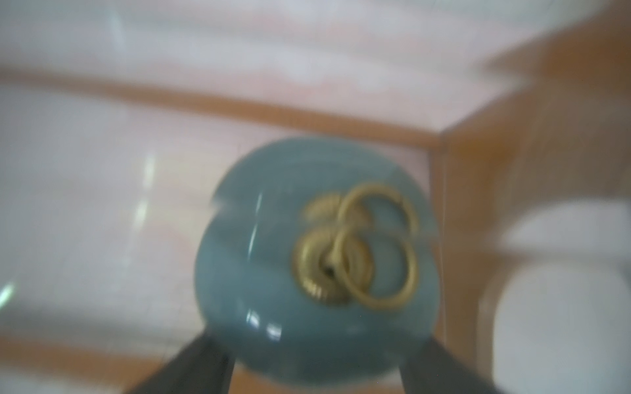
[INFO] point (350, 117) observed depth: 7 in
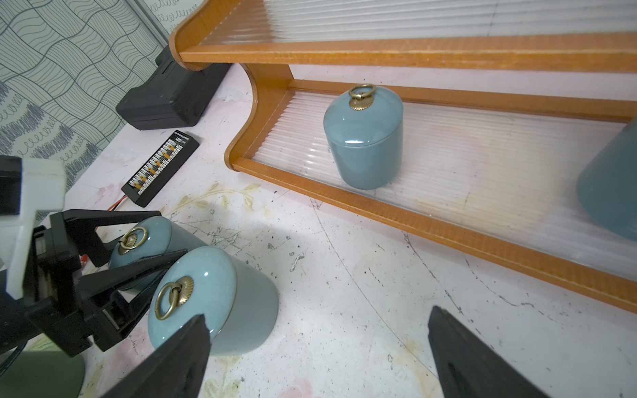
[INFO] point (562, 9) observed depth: 5 in
